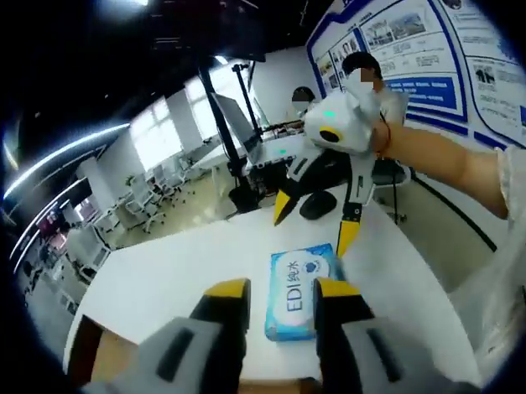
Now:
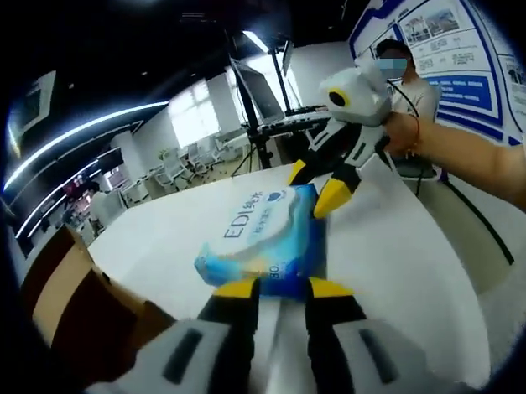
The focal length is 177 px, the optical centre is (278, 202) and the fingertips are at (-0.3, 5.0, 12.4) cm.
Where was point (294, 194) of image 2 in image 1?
[326, 263]
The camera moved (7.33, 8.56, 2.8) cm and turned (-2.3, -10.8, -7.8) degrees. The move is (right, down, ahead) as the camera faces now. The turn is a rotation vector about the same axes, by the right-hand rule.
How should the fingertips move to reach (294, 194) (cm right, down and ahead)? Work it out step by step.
Match in image 1: (326, 263)
Lens distortion: too large to triangulate
Depth by eye ≈ 17.8 cm
Right of the camera = (x - centre x) · depth / focal length = (294 - 278) · 17.8 / 177 = 1.6 cm
Down from the camera = (y - centre y) · depth / focal length = (194 - 202) · 17.8 / 177 = -0.8 cm
From the fingertips = (right, down, depth) - fingertips = (1.6, -0.8, 17.8) - (-0.3, 5.0, 12.4) = (1.9, -5.8, 5.4) cm
Between the fingers? no
